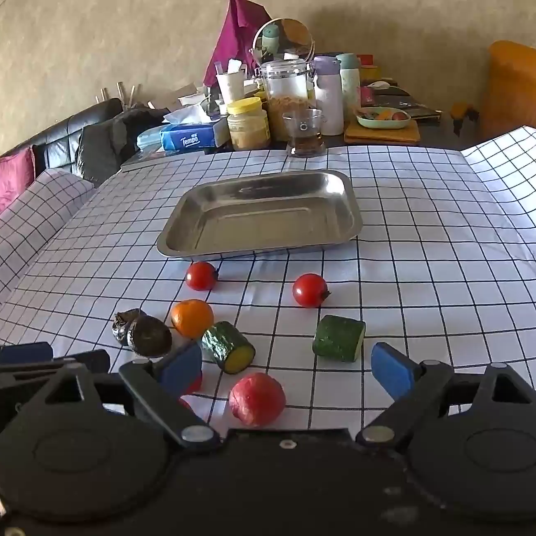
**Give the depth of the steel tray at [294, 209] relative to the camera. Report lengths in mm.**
From the lens, the steel tray at [294, 209] is about 446 mm away.

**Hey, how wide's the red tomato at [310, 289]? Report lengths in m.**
The true width of the red tomato at [310, 289] is 0.033 m.

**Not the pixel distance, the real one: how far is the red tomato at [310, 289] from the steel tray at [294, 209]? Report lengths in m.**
The Euclidean distance from the red tomato at [310, 289] to the steel tray at [294, 209] measures 0.188 m.

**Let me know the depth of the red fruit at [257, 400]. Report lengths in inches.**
The estimated depth of the red fruit at [257, 400] from the camera is 8.1 in.

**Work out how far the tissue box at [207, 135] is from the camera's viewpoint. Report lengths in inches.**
From where the picture was taken, the tissue box at [207, 135] is about 24.9 in away.

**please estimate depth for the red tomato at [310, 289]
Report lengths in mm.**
The estimated depth of the red tomato at [310, 289] from the camera is 292 mm.

